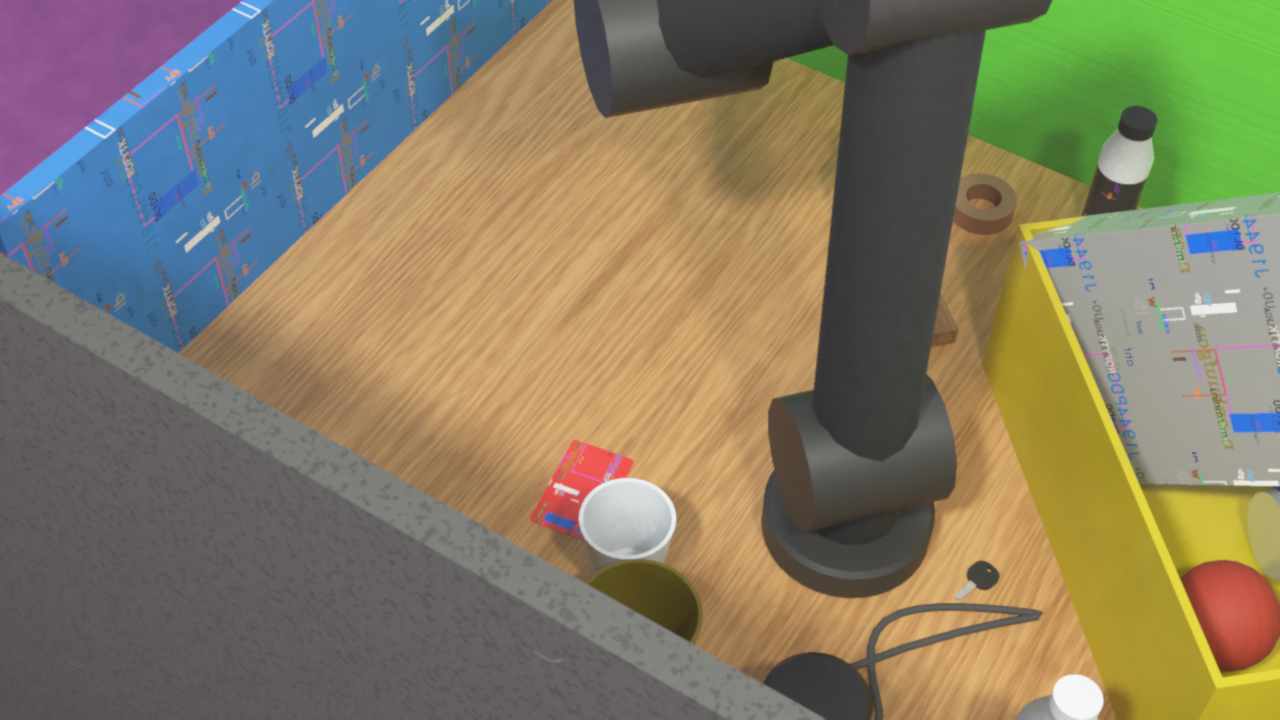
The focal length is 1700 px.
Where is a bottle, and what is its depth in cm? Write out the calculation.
Pixel: (1123, 164)
Opposite edges: (1099, 156), (1149, 172)
Size in the image = √((1149 − 1099)² + (172 − 156)²) = 52 px
Physical size ≈ 4.4 cm
Distance = focal length × physical size / size in the image = 1700 × 4.4 / 52 = 143.8 cm
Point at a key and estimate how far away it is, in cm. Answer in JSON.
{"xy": [979, 578], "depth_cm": 129.9}
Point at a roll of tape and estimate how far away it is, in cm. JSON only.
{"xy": [987, 192], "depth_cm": 155.0}
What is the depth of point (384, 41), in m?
1.496
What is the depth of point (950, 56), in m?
0.944
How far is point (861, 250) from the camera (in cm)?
105.8
